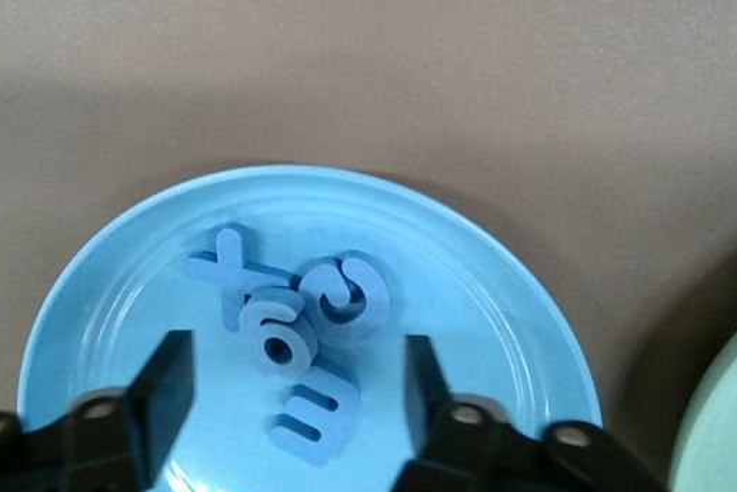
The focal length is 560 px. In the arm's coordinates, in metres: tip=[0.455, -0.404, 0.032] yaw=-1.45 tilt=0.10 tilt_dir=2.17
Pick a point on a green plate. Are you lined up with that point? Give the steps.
Green plate: pixel (730, 452)
Spot straight below the gripper: (308, 343)
Error right in the picture ≈ 0.141 m
Error up in the picture ≈ -0.037 m
Picture right, in the arm's axes = (cos(yaw), sin(yaw)) = (cos(-1.45), sin(-1.45)) = (0.121, -0.993)
Picture up, in the arm's axes = (-sin(yaw), cos(yaw)) = (0.993, 0.121)
Move = error right × picture right + error up × picture up = 0.141 × (0.121, -0.993) + (-0.037) × (0.993, 0.121) = (-0.020, -0.144) m
Target = tip + move = (0.455, -0.404) + (-0.020, -0.144) = (0.435, -0.548) m
Length of the move = √((-0.020)² + (-0.144)²) = 0.145 m
Lined up (within 0.02 m)? 0.145 ≥ 0.02, so no
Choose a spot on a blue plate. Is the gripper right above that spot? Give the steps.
Blue plate: pixel (504, 342)
Spot straight below the gripper: (308, 343)
Error right in the picture ≈ 0.065 m
Error up in the picture ≈ -0.001 m
Picture right, in the arm's axes = (cos(yaw), sin(yaw)) = (cos(-1.45), sin(-1.45)) = (0.121, -0.993)
Picture up, in the arm's axes = (-sin(yaw), cos(yaw)) = (0.993, 0.121)
Move = error right × picture right + error up × picture up = 0.065 × (0.121, -0.993) + (-0.001) × (0.993, 0.121) = (0.007, -0.065) m
Target = tip + move = (0.455, -0.404) + (0.007, -0.065) = (0.462, -0.469) m
Length of the move = √(0.007² + (-0.065)²) = 0.065 m
Lined up (within 0.02 m)? 0.065 ≥ 0.02, so no
